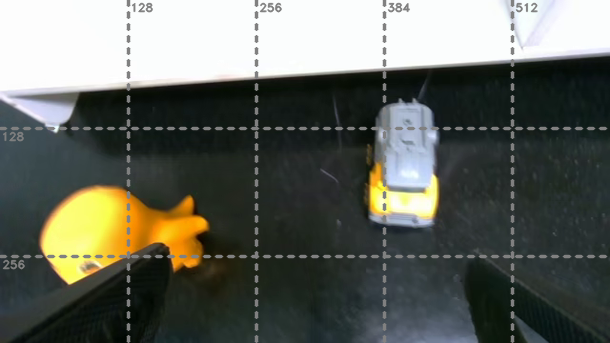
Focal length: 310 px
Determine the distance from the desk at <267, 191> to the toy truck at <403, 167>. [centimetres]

A string stretched from the desk at <267, 191> to the toy truck at <403, 167> would measure 15.1 cm.

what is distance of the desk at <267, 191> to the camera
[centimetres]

The desk at <267, 191> sits 34.4 cm from the camera.

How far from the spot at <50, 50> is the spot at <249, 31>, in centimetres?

The spot at <249, 31> and the spot at <50, 50> sit about 23.8 cm from each other.

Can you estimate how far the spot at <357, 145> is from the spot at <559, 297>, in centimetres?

The segment joining the spot at <559, 297> and the spot at <357, 145> has a length of 29.3 cm.

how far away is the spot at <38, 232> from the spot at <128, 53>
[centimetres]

The real-world distance between the spot at <128, 53> and the spot at <38, 232> is approximately 23.5 cm.

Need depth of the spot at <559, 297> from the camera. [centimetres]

The distance between the lens and the spot at <559, 297> is 6.6 cm.

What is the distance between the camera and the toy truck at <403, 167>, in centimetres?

The camera is separated from the toy truck at <403, 167> by 25.8 cm.

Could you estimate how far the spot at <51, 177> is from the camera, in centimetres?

Looking through the camera, the spot at <51, 177> is about 39.3 cm away.

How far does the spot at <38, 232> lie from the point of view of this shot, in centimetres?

Along the camera's viewing axis, the spot at <38, 232> is 35.9 cm out.

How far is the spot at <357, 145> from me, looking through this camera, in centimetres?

The estimated depth of the spot at <357, 145> from the camera is 35.3 cm.

